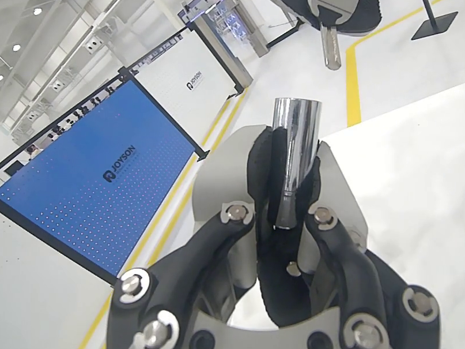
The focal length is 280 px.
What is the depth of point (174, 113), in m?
2.995
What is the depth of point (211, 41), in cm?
389.2
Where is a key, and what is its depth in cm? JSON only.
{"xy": [329, 46], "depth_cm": 12.3}
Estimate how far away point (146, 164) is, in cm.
248.1
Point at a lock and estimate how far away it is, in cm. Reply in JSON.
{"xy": [296, 141], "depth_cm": 10.1}
